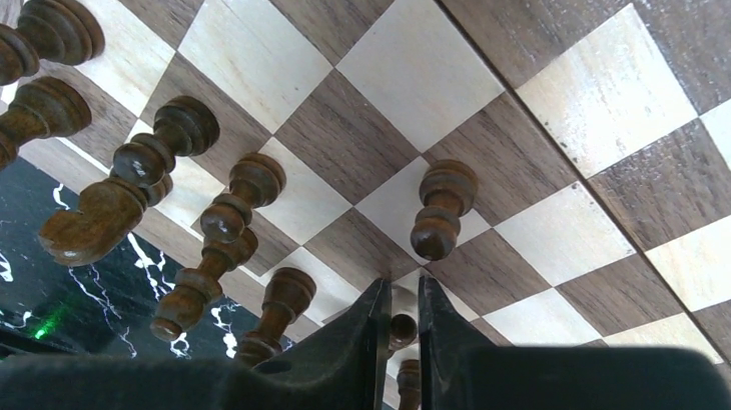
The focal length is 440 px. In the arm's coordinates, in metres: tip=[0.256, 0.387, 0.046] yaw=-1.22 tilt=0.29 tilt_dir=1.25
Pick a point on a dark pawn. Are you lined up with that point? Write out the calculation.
Dark pawn: at (57, 36)
Spot straight below the gripper: (404, 281)
Offset right in the image ~ -0.079 m
Offset up in the image ~ 0.080 m
Image right, in the arm's axes = (cos(yaw), sin(yaw)) = (cos(-1.22), sin(-1.22)) = (0.344, -0.939)
Image up, in the arm's axes = (-sin(yaw), cos(yaw)) = (0.939, 0.344)
Move = offset right * image right + offset up * image up = -0.079 * (0.344, -0.939) + 0.080 * (0.939, 0.344) = (0.048, 0.102) m
New position = tip + move = (0.256, 0.387) + (0.048, 0.102) = (0.304, 0.489) m
Length of the move = sqrt(0.048**2 + 0.102**2) = 0.113 m
Lined up (within 0.02 m)? 0.113 >= 0.02, so no
